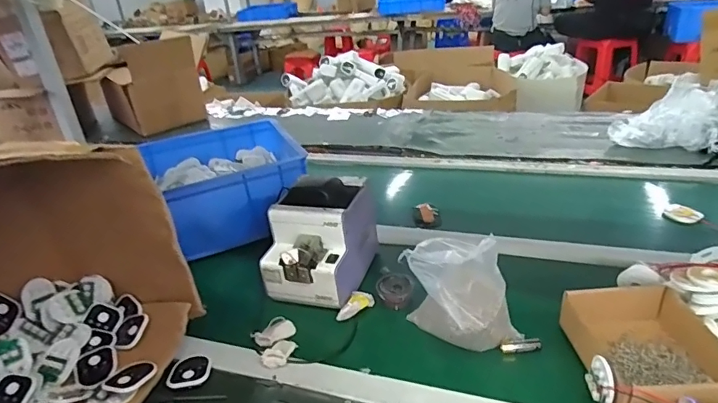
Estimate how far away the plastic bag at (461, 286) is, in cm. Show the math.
Opposite edges: (400, 255), (522, 338)
Physical size: about 18.1 cm
Size in the image = sqrt((522 - 400)^2 + (338 - 255)^2) = 148 px
Focal length: about 480 px
Distance = focal length * physical size / size in the image = 480 * 18.1 / 148 = 58.7 cm
